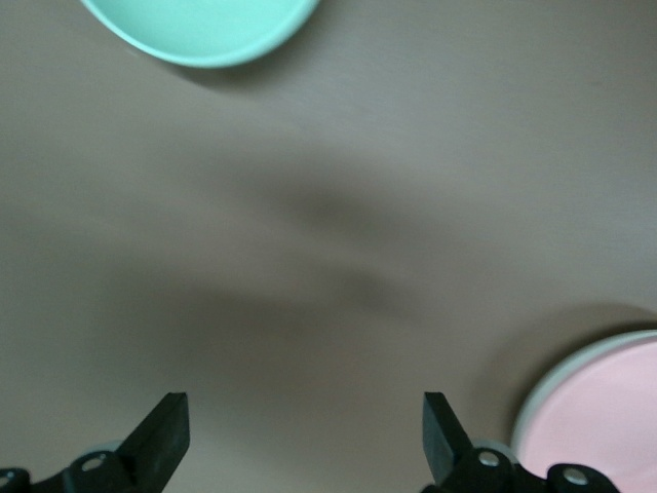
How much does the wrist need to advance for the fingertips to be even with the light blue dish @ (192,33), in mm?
Approx. 84 millimeters

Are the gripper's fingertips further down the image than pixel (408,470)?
No

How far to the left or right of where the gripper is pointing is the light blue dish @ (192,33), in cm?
Left 7.2 centimeters

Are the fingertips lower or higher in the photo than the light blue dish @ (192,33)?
Lower

